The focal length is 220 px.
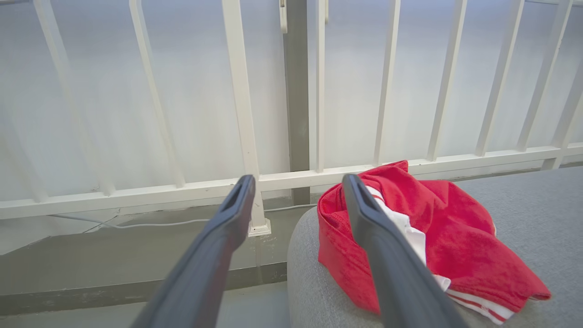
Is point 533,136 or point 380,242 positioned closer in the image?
point 380,242

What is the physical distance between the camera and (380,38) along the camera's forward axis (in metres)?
0.788

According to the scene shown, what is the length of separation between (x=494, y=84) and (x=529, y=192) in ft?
1.629

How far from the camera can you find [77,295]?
0.549 meters

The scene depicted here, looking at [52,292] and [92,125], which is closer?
[52,292]

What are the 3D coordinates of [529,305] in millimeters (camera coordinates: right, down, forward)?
(214, 126, 185)

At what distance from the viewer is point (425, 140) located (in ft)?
3.216

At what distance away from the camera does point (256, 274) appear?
23.75 inches

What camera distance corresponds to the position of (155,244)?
0.691 meters

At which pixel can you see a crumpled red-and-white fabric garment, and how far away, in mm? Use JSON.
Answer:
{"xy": [446, 228], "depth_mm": 224}

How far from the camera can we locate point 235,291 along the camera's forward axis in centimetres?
60.7

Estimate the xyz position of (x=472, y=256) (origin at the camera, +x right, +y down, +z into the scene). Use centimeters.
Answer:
(16.8, 8.5, 20.0)

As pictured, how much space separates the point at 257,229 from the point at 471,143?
40.70 inches

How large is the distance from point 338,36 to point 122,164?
92.0 centimetres

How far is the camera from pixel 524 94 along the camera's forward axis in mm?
910

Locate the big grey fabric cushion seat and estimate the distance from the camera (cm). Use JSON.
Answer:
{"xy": [537, 214], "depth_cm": 28.9}

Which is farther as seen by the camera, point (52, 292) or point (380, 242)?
point (52, 292)

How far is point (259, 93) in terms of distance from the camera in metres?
0.820

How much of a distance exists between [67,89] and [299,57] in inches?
24.10
